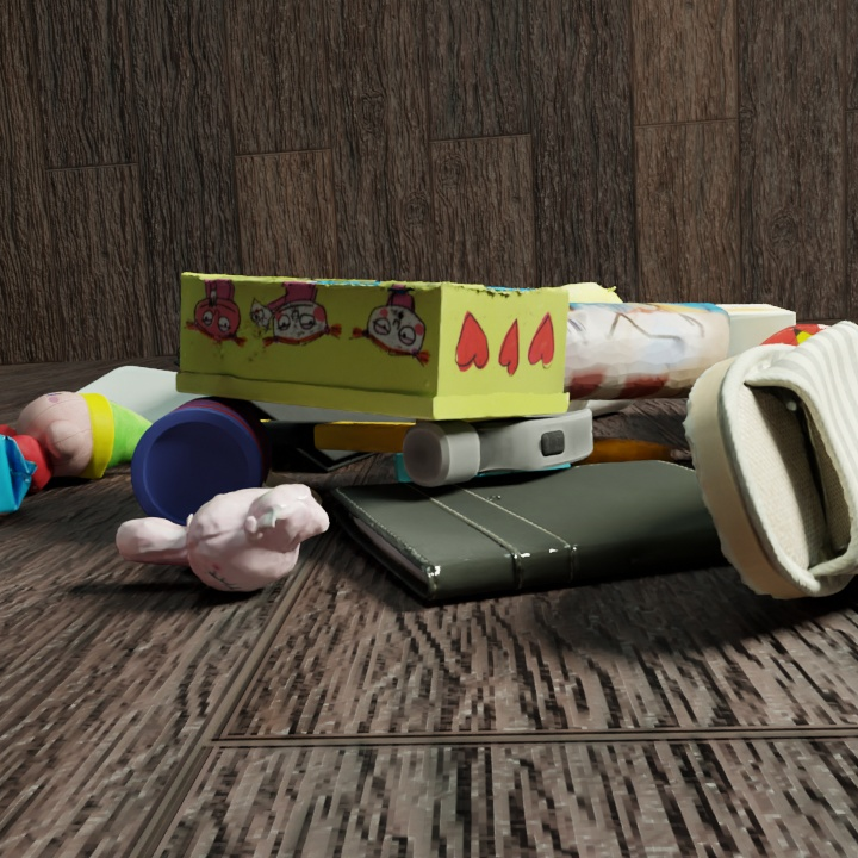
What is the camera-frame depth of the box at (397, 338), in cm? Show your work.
Edge pixels: (179, 343), (565, 356)
Actual size across the view ≈ 22.8 cm
Size in pixels = √((565 − 179)² + (356 − 343)²) = 386 px
Focal length ≈ 1090 px
Distance from the camera = focal length × actual size / size in pixels = 1090 × 22.8 / 386 = 64.4 cm
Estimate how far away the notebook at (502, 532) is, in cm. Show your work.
Edge pixels: (353, 537), (706, 507)
Actual size across the view ≈ 18.3 cm
Size in pixels = √((706 − 353)² + (537 − 507)²) = 354 px
Distance from the camera = focal length × actual size / size in pixels = 1090 × 18.3 / 354 = 56.3 cm
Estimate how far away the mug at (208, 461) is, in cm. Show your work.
Edge pixels: (133, 489), (263, 425)
Actual size across the view ≈ 8.7 cm
Size in pixels = √((263 − 133)² + (489 − 425)²) = 145 px
Distance from the camera = focal length × actual size / size in pixels = 1090 × 8.7 / 145 = 65.4 cm
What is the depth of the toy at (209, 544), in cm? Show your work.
Edge pixels: (127, 560), (325, 510)
Actual size across the view ≈ 9.6 cm
Size in pixels = √((325 − 127)² + (560 − 510)²) = 204 px
Distance from the camera = focal length × actual size / size in pixels = 1090 × 9.6 / 204 = 51.3 cm
